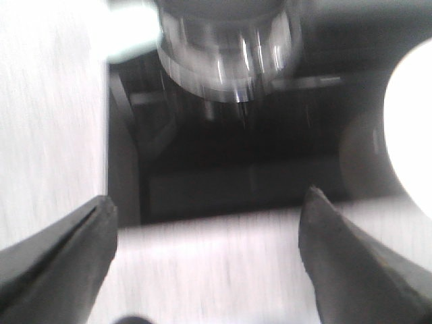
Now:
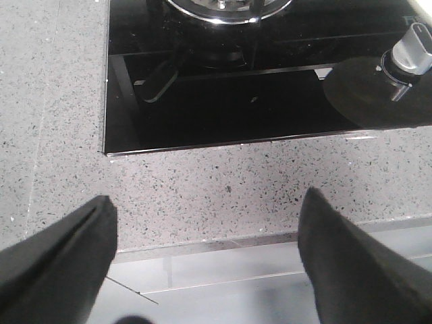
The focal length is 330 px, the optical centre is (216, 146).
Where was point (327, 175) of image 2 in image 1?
hidden
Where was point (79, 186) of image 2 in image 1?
hidden
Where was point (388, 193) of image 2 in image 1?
hidden
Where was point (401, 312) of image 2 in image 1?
on the gripper
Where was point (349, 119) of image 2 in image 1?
[347, 187]
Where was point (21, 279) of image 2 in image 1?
on the gripper
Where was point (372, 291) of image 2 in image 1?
on the gripper
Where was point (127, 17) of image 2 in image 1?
[125, 69]
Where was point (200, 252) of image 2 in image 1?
out of view
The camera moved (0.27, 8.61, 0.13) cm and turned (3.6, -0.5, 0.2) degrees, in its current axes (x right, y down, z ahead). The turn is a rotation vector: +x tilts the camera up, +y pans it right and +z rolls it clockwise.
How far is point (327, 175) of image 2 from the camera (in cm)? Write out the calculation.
In image 1: hidden, so can't triangulate
Depth by eye ≈ 29.8 cm
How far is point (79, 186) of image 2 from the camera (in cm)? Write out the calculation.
In image 1: hidden, so can't triangulate
Depth by eye ≈ 28.8 cm
